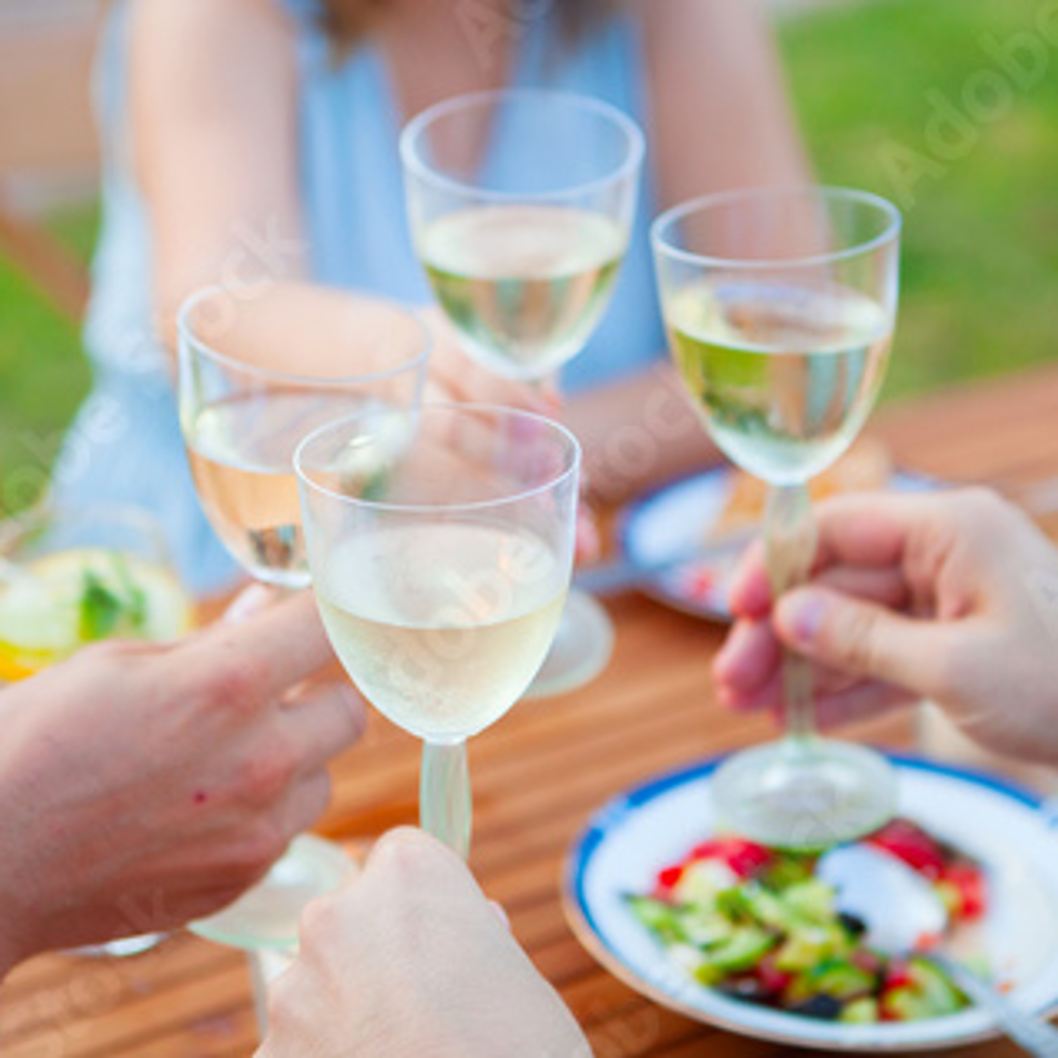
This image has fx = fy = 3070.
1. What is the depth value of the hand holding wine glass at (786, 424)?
Looks like 0.957 metres.
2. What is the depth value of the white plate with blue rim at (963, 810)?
Looks like 1.007 metres.
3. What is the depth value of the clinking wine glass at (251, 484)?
Looks like 0.918 metres.
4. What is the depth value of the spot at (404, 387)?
Looks like 0.918 metres.
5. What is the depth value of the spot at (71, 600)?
Looks like 1.020 metres.
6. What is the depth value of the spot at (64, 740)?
Looks like 0.880 metres.
